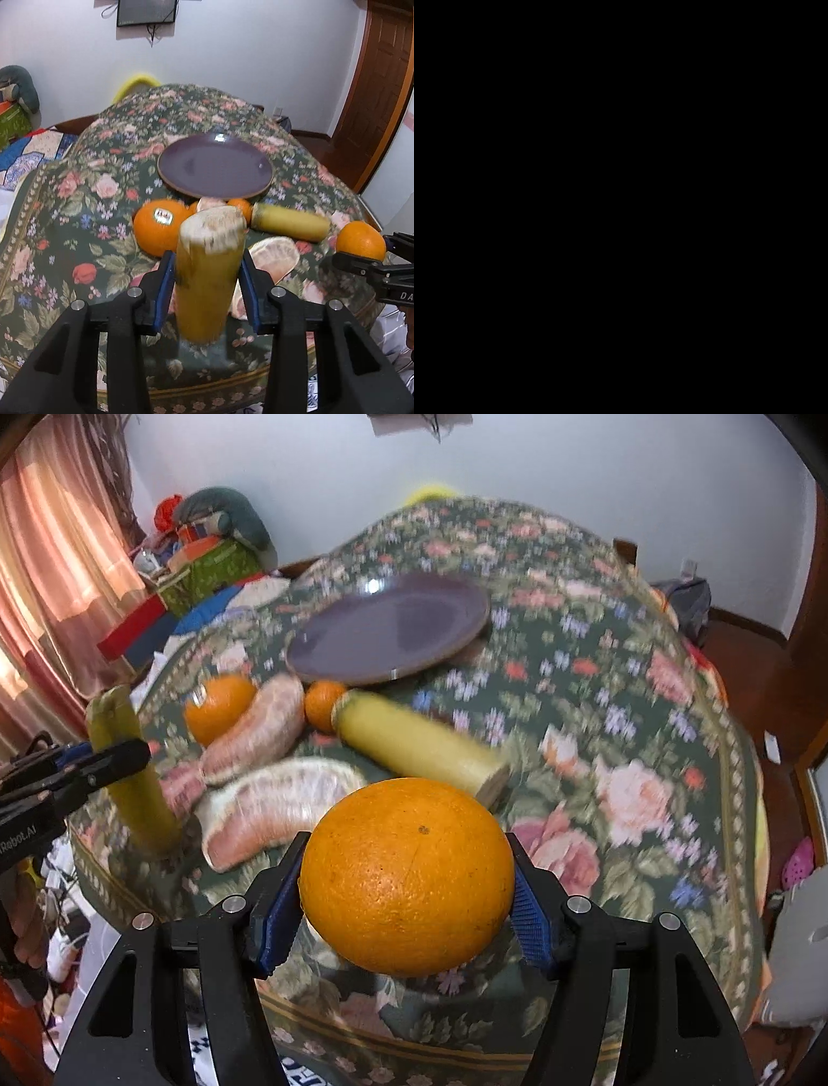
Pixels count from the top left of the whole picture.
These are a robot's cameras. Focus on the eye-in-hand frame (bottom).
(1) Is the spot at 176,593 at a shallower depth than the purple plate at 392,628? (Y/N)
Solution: N
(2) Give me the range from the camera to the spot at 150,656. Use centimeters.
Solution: roughly 85 centimeters
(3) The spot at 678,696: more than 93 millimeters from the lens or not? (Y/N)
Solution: Y
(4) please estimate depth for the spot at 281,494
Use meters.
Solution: roughly 1.17 meters
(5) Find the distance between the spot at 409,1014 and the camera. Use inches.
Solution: roughly 4 inches
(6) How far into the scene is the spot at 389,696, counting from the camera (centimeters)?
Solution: roughly 24 centimeters
